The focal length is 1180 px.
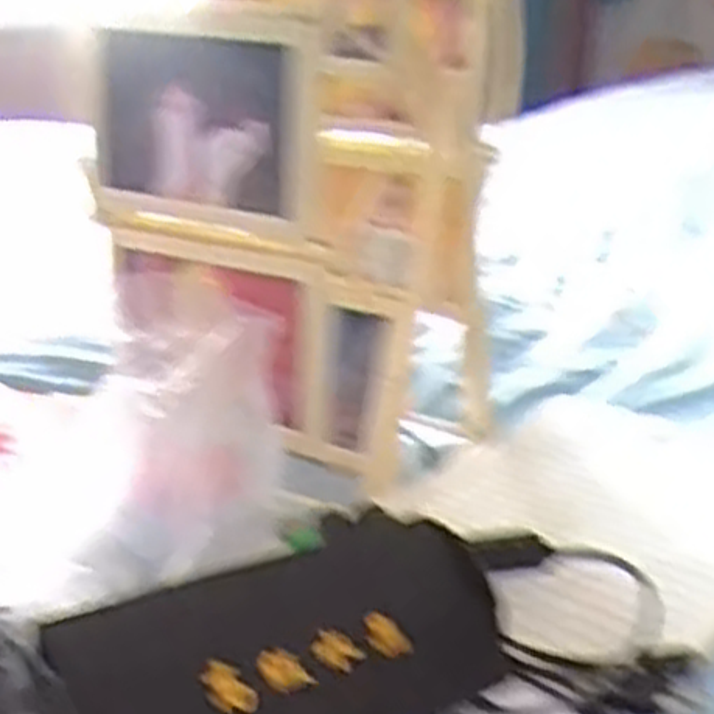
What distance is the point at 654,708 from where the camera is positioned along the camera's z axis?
40.2cm

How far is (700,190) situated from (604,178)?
0.13 m

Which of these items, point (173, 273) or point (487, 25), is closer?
point (173, 273)

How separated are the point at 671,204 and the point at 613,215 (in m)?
0.05

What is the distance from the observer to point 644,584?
0.45m

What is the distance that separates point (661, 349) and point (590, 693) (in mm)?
353

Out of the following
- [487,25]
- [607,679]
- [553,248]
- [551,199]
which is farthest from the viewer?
[551,199]

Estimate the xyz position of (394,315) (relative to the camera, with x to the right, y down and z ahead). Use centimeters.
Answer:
(1.9, -2.1, 58.6)

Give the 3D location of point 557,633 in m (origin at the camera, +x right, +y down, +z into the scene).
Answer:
(0.072, 0.100, 0.424)

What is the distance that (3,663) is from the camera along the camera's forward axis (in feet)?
1.17

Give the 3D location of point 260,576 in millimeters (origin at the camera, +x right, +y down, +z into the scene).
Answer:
(-31, 70, 373)

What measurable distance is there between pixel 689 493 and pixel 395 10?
26.5cm

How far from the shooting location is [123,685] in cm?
34.4

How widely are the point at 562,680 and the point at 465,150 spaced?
10.64 inches

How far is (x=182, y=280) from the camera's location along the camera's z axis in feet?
1.82

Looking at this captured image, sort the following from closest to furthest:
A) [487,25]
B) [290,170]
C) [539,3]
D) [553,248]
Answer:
[290,170] < [487,25] < [553,248] < [539,3]

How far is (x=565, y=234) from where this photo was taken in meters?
1.01

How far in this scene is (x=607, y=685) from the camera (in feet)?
1.35

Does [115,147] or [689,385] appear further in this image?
[689,385]

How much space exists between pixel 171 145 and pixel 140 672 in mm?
264

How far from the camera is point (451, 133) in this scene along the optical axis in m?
0.56

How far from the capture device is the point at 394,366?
1.914 ft
